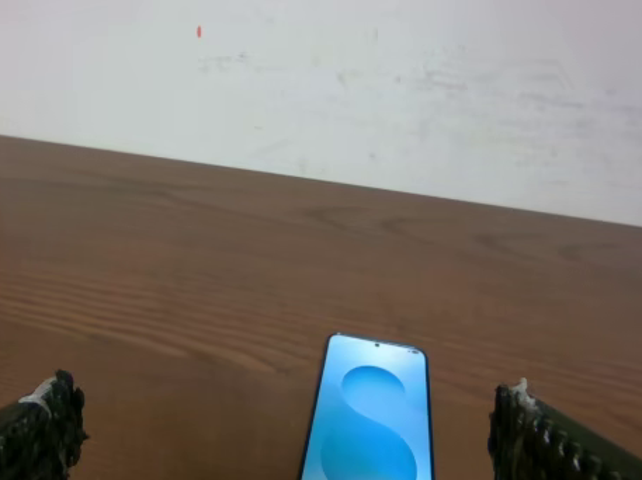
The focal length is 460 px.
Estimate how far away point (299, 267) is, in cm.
43.9
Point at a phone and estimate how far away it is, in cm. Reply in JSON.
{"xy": [367, 463], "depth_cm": 26.2}
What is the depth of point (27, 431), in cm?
8.1
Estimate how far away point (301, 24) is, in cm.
52.3
